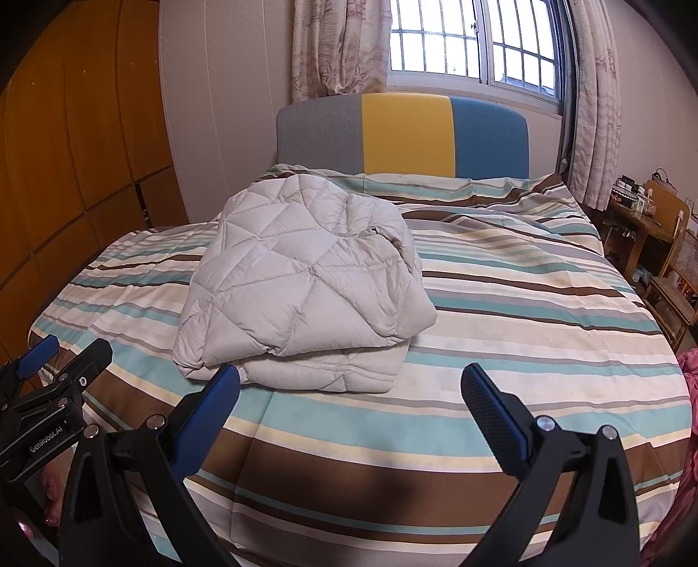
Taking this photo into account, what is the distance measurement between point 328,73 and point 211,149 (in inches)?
35.12

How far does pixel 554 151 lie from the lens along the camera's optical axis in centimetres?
100.9

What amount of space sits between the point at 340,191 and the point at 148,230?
0.725 meters

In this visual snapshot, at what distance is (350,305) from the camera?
0.802ft

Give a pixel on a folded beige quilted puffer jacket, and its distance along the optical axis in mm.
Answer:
(301, 284), 246 mm

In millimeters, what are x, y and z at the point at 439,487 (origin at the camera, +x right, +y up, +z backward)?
(76, -162, -172)

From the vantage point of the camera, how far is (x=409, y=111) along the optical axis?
0.887m

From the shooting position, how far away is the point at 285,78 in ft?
3.416

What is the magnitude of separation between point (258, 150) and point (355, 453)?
1551mm

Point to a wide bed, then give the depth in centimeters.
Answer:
(501, 305), 34.6 centimeters

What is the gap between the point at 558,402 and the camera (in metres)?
0.210

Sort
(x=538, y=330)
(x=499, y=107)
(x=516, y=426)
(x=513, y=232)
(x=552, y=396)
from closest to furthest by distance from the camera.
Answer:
(x=516, y=426) → (x=552, y=396) → (x=538, y=330) → (x=513, y=232) → (x=499, y=107)

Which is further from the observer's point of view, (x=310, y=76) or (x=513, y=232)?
(x=310, y=76)

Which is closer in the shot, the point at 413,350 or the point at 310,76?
the point at 413,350

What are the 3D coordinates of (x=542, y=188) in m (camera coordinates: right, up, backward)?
(0.735, 0.397, -0.778)

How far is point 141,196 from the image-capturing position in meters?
1.178

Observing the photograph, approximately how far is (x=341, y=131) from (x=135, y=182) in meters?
1.225

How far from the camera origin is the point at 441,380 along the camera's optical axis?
261 mm

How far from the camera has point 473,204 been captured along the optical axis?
87.6 centimetres
